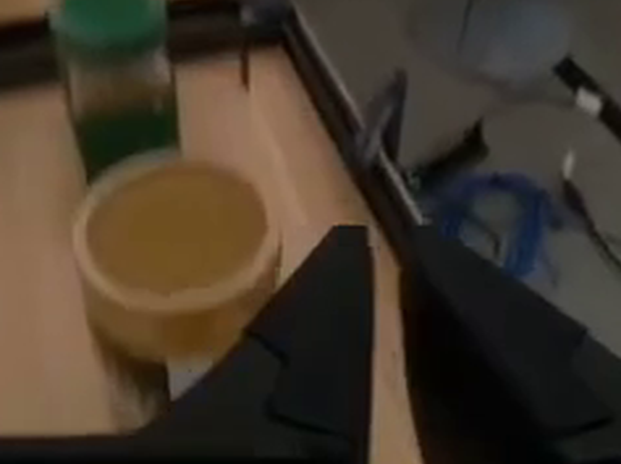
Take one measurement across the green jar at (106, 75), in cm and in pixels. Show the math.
True size: about 3.9 cm
Edge pixels: (67, 84), (167, 62)
Size in pixels = sqrt((167 - 67)^2 + (84 - 62)^2) = 102 px
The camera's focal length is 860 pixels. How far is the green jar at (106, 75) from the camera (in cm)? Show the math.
Distance from the camera = focal length * true size / size in pixels = 860 * 3.9 / 102 = 32.9 cm
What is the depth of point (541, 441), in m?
0.061
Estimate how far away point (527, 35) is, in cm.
204.6
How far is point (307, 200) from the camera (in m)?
0.593
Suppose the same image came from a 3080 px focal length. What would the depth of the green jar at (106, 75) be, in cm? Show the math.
Distance from the camera = focal length * true size / size in pixels = 3080 * 3.9 / 102 = 117.8 cm
